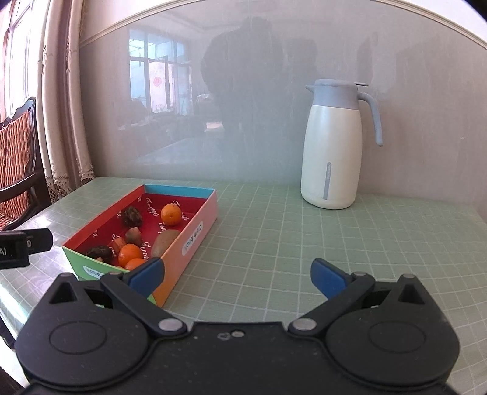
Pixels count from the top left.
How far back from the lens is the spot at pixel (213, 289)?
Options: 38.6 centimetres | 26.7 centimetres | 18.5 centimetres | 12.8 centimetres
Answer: 26.7 centimetres
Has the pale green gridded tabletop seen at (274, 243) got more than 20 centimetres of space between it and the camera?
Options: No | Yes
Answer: Yes
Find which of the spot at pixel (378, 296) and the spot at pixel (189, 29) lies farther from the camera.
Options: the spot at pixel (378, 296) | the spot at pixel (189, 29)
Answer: the spot at pixel (189, 29)
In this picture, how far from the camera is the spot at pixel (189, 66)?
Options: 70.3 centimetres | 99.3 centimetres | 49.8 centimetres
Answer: 49.8 centimetres
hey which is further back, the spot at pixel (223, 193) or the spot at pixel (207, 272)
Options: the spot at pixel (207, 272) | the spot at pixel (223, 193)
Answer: the spot at pixel (223, 193)
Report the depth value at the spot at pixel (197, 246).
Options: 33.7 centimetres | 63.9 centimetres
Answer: 33.7 centimetres
